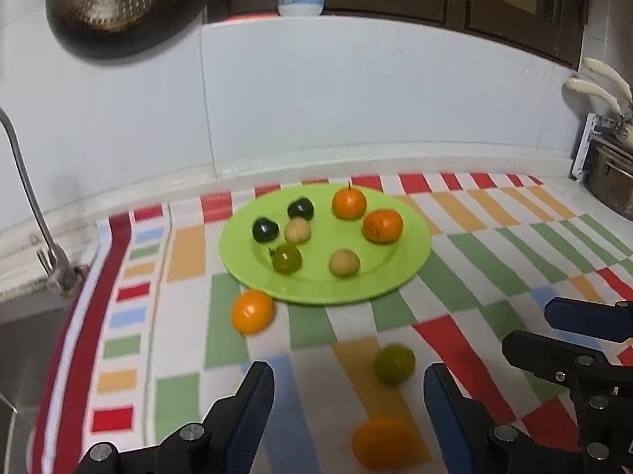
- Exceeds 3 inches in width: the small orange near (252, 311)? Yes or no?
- no
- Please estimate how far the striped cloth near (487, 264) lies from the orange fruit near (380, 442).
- about 9.4 inches
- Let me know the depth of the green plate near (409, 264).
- about 11.9 inches
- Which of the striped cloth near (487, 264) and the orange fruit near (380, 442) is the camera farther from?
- the striped cloth
